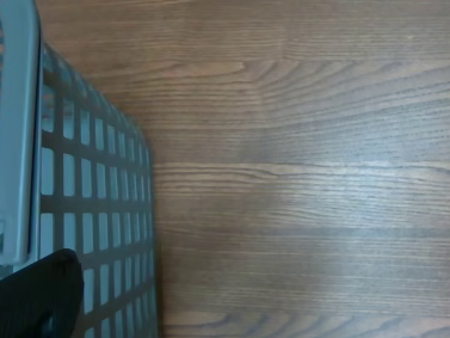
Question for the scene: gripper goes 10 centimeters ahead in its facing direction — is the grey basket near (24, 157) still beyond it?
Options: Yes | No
No
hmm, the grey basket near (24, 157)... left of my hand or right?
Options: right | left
left
